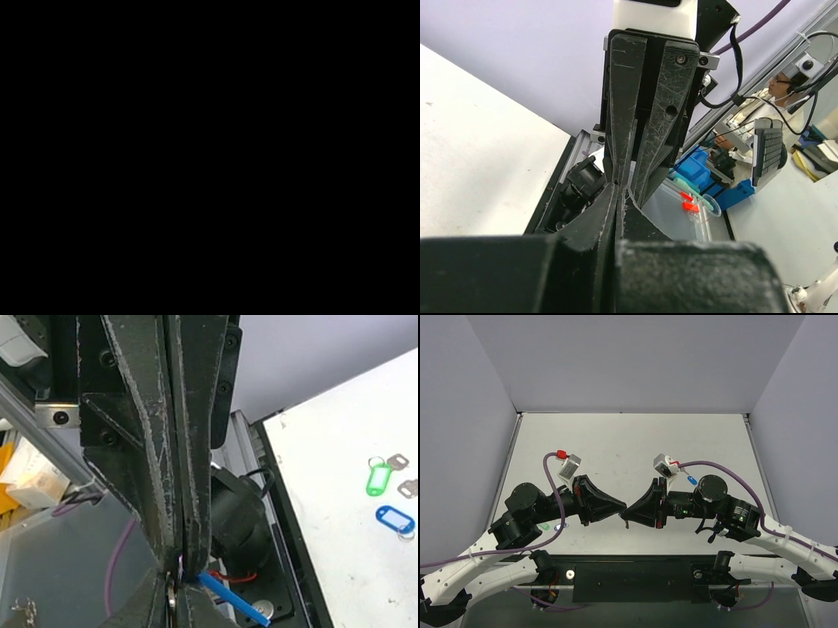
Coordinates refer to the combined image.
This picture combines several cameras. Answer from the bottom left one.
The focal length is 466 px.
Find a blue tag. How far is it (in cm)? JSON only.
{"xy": [392, 521], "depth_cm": 54.0}
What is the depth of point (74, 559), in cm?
78.5
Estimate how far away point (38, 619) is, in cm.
74.6
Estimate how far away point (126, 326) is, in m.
0.133
